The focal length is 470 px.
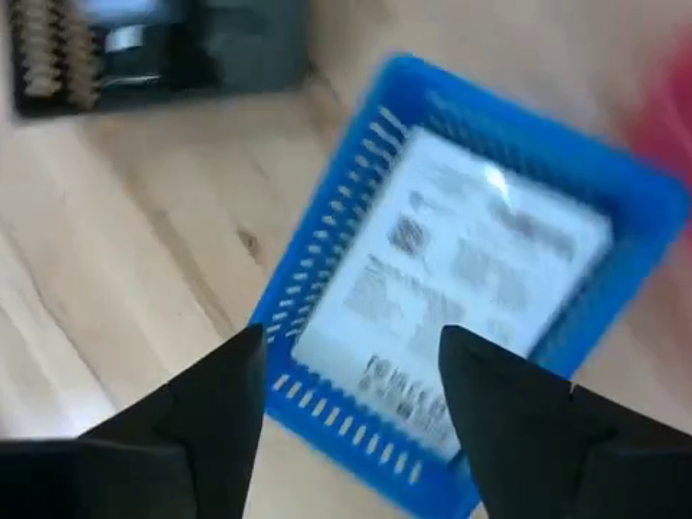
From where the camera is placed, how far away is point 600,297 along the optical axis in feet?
0.532

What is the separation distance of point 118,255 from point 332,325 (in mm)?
151

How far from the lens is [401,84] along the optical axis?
181mm

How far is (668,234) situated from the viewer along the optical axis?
0.508 feet

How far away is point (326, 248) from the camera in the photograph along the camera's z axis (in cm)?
20.2

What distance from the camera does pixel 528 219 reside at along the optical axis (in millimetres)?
185

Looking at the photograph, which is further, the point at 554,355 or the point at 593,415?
the point at 554,355

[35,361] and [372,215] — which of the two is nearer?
[372,215]

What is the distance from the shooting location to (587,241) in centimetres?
18.0

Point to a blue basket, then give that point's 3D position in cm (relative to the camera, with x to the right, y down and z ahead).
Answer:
(480, 260), at (5.3, 0.0, 19.1)

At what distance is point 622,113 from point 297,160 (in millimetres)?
146

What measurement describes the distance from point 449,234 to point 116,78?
178 mm

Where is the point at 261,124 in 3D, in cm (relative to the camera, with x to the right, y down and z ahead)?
(-4.5, -7.1, 24.4)

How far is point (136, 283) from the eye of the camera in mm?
274

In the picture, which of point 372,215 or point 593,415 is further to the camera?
point 372,215

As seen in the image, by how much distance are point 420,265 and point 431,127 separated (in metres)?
0.057

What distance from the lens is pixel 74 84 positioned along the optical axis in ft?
0.765

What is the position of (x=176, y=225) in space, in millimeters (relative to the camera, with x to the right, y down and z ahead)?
(-98, -20, 263)
